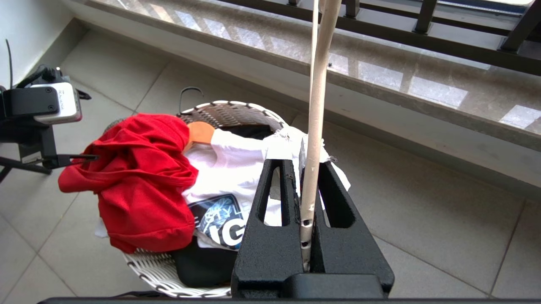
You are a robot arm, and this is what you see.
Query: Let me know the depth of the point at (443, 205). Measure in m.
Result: About 0.647 m.
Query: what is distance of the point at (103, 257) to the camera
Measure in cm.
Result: About 86.4 cm.
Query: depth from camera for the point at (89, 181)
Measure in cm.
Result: About 43.2 cm.
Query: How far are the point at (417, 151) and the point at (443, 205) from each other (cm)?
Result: About 14.1 cm.
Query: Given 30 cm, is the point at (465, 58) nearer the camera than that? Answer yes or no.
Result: No.
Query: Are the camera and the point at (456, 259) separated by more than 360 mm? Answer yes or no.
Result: Yes.
